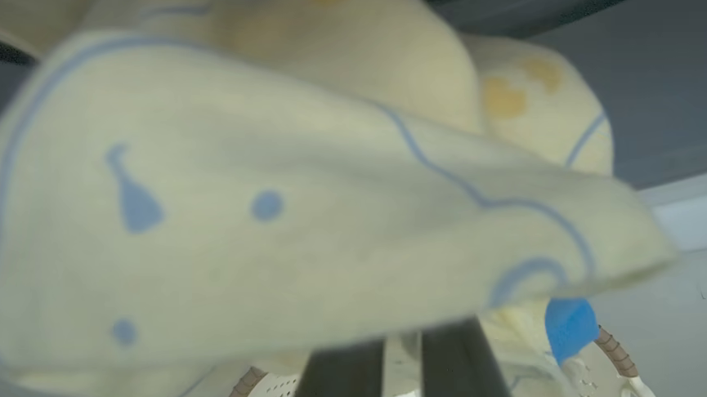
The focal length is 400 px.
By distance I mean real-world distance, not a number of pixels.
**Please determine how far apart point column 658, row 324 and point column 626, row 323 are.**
1.5 in

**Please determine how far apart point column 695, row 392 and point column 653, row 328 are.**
3.0 in

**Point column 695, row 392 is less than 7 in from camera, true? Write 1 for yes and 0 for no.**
0

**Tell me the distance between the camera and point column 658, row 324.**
16.2 in

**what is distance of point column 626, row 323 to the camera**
16.2 in

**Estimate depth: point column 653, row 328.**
16.2 in

